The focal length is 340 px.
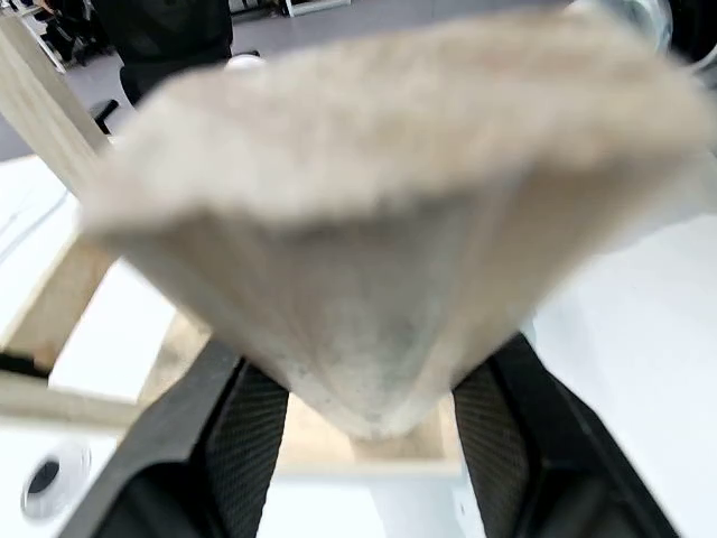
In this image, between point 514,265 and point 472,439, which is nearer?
point 514,265

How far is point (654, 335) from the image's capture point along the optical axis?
9.04 inches

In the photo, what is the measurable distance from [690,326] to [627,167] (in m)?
0.28

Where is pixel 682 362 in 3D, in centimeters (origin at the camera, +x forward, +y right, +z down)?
(21.6, 20.4, 4.5)

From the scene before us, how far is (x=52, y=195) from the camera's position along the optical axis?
0.52 metres

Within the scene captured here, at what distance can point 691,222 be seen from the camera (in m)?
0.28

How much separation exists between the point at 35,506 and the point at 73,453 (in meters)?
0.04

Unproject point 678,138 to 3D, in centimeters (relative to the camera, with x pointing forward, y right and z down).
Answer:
(3.5, 3.3, -1.6)

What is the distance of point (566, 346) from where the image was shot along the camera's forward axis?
236 millimetres

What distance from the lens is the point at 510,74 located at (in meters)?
0.04

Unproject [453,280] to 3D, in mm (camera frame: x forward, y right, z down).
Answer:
(49, 13, -2)

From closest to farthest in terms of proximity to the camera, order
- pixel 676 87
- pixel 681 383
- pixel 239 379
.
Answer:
1. pixel 676 87
2. pixel 239 379
3. pixel 681 383

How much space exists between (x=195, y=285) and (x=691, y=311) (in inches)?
12.38

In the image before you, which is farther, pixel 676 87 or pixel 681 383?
pixel 681 383

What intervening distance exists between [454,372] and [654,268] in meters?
0.28

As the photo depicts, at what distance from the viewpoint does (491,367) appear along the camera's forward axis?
0.214ft

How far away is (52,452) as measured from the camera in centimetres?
25.8

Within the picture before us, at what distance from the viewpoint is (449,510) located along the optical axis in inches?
7.50

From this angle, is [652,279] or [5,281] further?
[5,281]

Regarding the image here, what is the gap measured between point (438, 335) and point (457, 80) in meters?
0.04

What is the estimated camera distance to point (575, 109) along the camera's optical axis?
3.8 cm

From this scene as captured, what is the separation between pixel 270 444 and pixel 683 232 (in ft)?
1.16

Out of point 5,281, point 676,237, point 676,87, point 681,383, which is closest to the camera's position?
point 676,87
